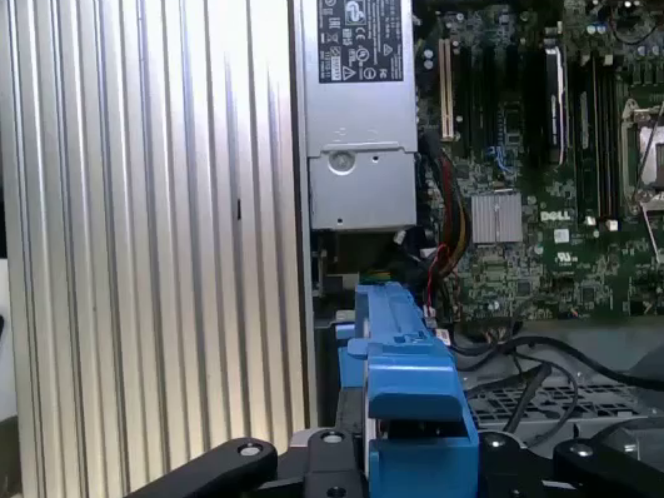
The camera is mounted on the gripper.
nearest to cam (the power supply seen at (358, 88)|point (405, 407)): Point (405, 407).
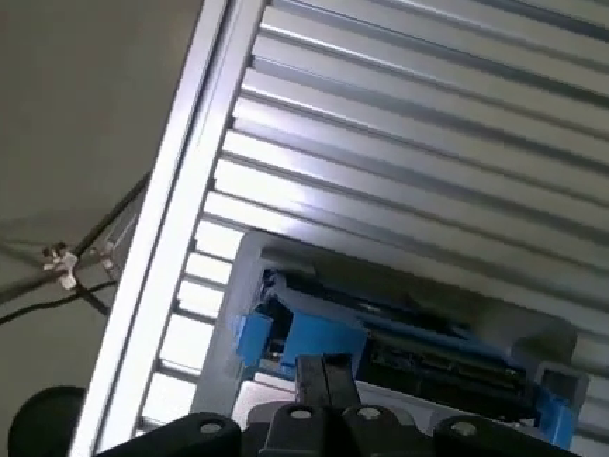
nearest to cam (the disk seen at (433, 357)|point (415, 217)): The disk seen at (433, 357).
